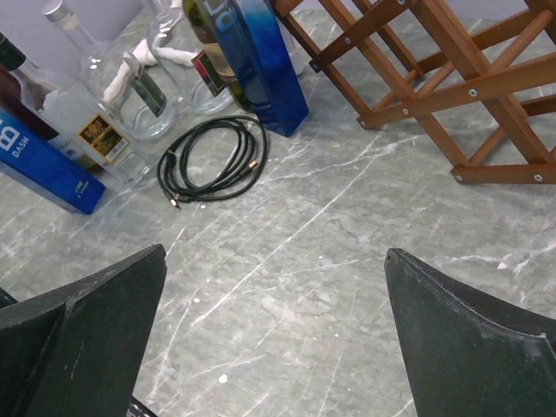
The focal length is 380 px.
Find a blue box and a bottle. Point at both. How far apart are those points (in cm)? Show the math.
Blue box: at (244, 26), depth ≈ 45.7 cm
Bottle: at (60, 99), depth ≈ 48.9 cm
Difference across the image ≈ 25.7 cm
Depth difference = 48.9 - 45.7 = 3.2 cm
Straight-line distance = sqrt(difference across the image^2 + depth difference^2) = sqrt(25.7^2 + 3.2^2) = 25.9 cm
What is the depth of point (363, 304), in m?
0.428
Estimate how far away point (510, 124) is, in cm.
34.4
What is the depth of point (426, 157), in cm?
49.5
